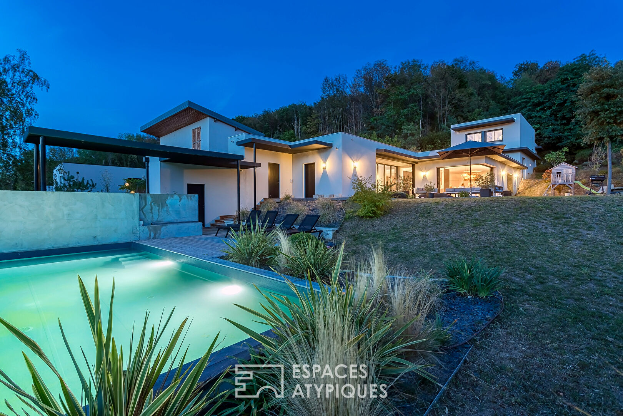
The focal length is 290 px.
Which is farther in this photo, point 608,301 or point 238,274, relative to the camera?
point 238,274

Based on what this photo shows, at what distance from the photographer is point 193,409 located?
1.35 m

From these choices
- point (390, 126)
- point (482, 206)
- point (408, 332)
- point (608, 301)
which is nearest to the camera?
point (408, 332)

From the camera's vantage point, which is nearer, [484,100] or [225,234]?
[225,234]

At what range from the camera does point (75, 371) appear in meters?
2.79

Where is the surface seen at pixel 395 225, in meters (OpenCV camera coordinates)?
(2.39, 0.49, 8.23)

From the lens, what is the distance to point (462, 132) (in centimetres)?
2130

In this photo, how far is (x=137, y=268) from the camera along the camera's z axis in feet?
21.4

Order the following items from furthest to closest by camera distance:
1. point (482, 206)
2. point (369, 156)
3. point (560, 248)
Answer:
1. point (369, 156)
2. point (482, 206)
3. point (560, 248)

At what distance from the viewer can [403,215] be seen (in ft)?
29.1

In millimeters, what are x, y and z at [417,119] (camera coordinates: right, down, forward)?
(10744, -8943, 29359)

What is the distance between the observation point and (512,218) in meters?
6.95

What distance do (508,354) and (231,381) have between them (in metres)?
2.18

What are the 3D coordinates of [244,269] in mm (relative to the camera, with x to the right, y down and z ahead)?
(-1164, 1052, 4977)

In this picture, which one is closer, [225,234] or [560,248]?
[560,248]

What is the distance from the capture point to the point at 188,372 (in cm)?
204

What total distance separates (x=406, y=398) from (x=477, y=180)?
1740 centimetres

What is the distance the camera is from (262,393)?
181 cm

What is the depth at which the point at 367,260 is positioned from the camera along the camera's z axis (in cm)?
546

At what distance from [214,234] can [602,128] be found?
53.9 ft

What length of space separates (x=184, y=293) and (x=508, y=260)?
18.1 feet

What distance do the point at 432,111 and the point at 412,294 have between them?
3196 centimetres

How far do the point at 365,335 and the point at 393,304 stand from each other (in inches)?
29.0
